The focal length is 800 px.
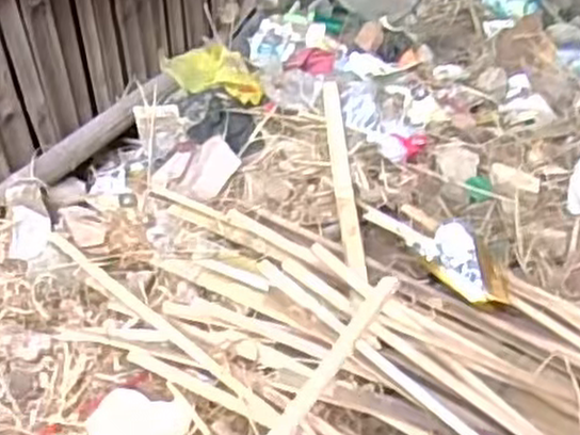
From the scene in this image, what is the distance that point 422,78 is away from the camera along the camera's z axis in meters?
1.343

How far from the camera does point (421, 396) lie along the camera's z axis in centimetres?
86.1

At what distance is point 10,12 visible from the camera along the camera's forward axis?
1.043m

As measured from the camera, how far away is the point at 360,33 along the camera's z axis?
1436 millimetres

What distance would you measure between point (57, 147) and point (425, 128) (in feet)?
1.842

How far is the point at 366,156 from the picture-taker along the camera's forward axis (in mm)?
1189

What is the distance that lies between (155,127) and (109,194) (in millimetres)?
139

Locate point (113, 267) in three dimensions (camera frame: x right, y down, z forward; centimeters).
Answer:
(-23.8, 6.7, 106.8)

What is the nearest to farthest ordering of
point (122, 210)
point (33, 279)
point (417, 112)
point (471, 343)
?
point (471, 343), point (33, 279), point (122, 210), point (417, 112)

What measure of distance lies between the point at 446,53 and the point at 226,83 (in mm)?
387

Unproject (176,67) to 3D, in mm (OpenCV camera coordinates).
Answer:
(-200, -264, 1401)

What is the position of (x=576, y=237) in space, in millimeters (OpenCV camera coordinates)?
(384, 27, 1091)

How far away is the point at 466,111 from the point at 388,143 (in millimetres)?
194

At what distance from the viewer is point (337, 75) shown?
1.340 meters

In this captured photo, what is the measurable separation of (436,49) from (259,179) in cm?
44.7

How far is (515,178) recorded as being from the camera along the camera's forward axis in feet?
3.725

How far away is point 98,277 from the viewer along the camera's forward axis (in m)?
1.009

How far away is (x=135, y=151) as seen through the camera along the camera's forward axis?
123.9cm

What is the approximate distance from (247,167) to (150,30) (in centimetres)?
30.3

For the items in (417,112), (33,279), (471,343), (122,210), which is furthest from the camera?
(417,112)

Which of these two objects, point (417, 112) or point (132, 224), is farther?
point (417, 112)

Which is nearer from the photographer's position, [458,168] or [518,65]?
[458,168]

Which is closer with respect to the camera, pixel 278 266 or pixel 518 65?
pixel 278 266
